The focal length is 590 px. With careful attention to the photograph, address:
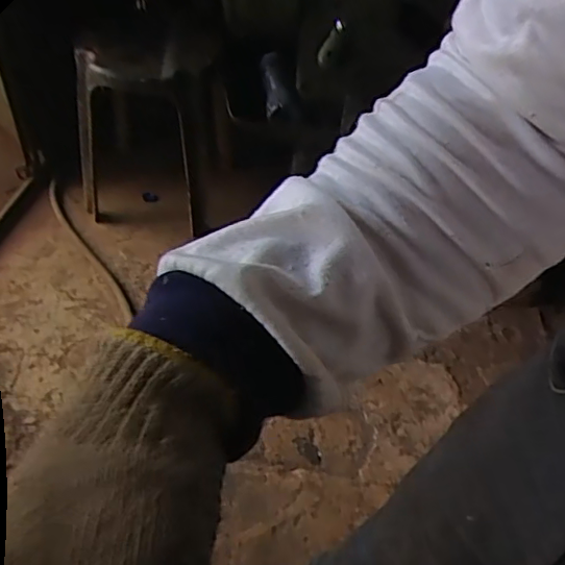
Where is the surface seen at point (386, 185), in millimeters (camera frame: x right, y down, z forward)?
(41, -39, 236)

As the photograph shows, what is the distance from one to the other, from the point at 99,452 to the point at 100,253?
4.047 ft

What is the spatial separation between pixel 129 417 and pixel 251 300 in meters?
0.057

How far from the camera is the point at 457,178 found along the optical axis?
0.234 m

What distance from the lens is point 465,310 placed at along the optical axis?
0.857 ft

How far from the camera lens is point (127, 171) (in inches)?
53.13

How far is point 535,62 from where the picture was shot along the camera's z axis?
0.720 feet

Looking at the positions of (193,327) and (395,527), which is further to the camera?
(395,527)

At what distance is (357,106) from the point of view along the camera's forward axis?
1018 millimetres

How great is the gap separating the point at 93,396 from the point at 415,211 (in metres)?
0.138

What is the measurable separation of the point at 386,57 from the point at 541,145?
81.1cm

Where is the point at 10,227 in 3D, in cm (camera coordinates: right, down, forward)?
(-62.6, -12.6, 136.1)

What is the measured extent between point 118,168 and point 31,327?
401 mm

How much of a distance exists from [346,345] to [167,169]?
46.40 inches

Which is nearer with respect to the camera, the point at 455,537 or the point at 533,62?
the point at 533,62

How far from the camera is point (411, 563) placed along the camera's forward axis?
1.817 ft

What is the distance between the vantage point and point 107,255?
4.419 feet

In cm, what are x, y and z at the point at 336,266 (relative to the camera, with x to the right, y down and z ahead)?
(2.0, -0.6, 22.2)

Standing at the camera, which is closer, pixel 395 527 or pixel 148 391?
pixel 148 391

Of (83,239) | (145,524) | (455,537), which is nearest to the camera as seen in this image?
(145,524)

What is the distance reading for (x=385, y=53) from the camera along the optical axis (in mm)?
975

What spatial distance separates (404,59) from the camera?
3.280ft

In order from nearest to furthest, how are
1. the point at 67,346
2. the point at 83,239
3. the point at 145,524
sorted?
the point at 145,524
the point at 67,346
the point at 83,239
